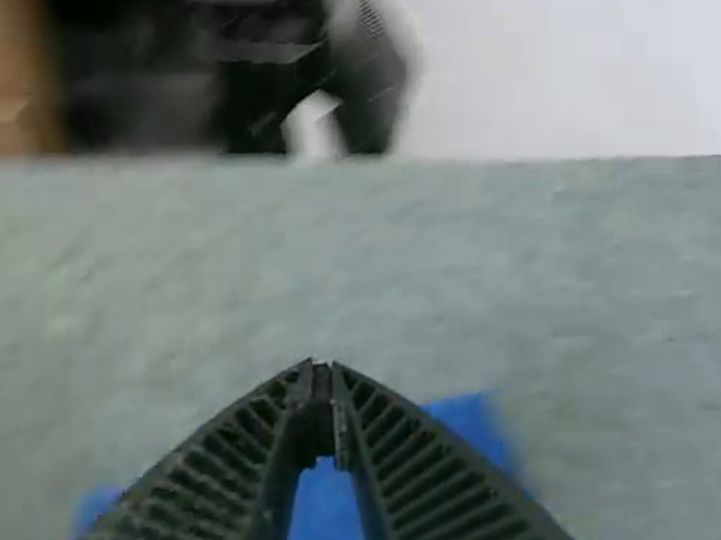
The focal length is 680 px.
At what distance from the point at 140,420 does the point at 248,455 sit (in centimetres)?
22.0

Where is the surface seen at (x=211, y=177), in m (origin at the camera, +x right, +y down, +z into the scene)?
(-0.087, -0.054, 0.401)

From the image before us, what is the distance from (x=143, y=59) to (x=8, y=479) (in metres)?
1.275

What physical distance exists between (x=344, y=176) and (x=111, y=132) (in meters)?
1.002

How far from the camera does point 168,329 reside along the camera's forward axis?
1.111ft

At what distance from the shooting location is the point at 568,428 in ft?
1.109

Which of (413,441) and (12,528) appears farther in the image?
(12,528)

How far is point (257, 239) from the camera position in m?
0.379

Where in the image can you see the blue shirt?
(466,432)

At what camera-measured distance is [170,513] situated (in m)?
0.091

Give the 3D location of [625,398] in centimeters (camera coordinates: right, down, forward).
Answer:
(13.8, 6.7, 35.3)

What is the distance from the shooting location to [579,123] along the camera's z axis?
2.138 ft

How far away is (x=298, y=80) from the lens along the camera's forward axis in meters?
1.162

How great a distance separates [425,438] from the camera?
0.110 meters

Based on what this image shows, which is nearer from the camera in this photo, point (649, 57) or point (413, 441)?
point (413, 441)

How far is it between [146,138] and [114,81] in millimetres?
167

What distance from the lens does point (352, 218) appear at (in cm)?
39.9
